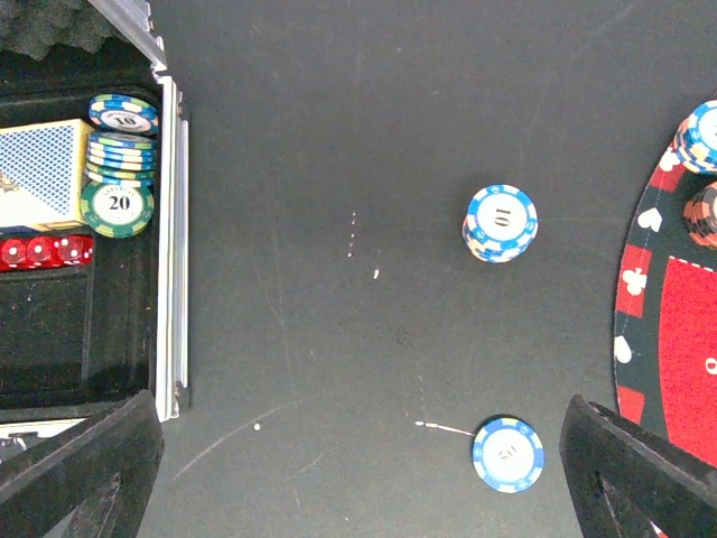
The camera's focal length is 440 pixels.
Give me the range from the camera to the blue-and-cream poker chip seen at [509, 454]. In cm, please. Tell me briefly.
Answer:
The depth of the blue-and-cream poker chip seen at [509, 454] is 24.5 centimetres.
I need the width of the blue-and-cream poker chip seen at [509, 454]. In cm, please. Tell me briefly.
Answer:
The blue-and-cream poker chip seen at [509, 454] is approximately 3.9 centimetres in width.
